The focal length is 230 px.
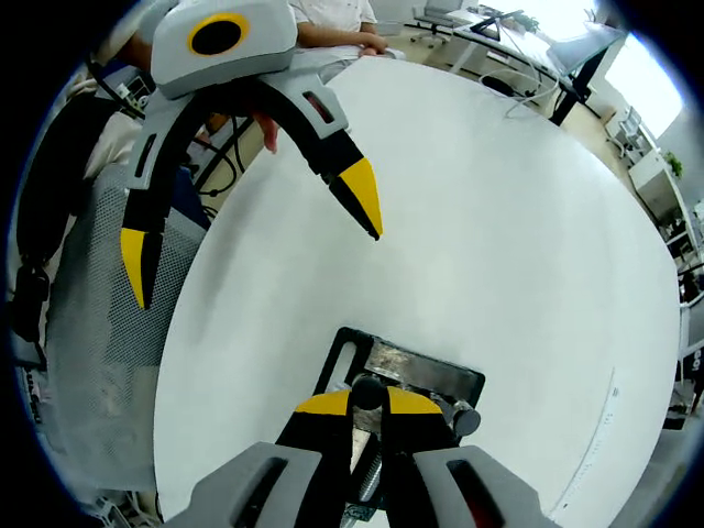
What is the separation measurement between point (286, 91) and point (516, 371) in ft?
0.936

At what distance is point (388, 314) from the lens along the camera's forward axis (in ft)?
0.642

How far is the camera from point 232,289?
0.665 feet

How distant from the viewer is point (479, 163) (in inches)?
9.42

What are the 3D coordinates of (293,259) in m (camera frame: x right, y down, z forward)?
(-0.065, -0.020, 0.209)

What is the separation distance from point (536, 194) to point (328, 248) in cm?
27.4

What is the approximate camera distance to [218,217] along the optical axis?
22.4cm

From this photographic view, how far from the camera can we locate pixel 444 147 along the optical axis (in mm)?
245

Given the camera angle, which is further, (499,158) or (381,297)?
(499,158)

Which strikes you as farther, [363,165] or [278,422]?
[278,422]

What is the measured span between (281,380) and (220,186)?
131.4cm

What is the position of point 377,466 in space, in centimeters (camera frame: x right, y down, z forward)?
(1.1, 14.1, 13.4)

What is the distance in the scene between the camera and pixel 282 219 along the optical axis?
22.0cm

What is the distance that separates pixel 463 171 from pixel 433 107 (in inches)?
5.44

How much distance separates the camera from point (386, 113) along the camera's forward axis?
262 mm

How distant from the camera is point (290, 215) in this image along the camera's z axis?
8.71 inches

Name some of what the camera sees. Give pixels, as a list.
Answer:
- pale glass vial (367, 420)
